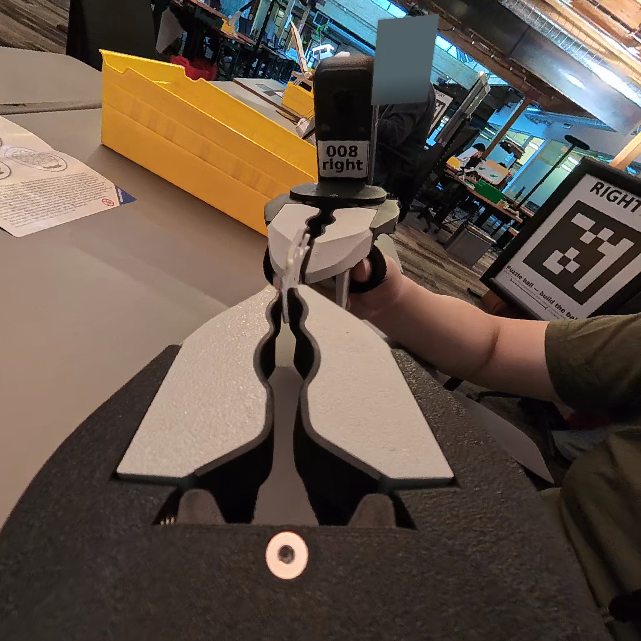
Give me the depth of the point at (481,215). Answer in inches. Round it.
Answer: It's roughly 173 in from the lens.
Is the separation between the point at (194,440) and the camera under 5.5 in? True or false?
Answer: true
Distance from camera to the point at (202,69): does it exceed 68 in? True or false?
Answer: true
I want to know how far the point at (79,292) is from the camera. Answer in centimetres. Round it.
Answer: I'd estimate 24 cm.
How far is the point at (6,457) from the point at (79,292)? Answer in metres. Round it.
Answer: Estimated: 0.13 m.
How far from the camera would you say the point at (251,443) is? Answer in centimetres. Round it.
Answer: It's roughly 7 cm from the lens.
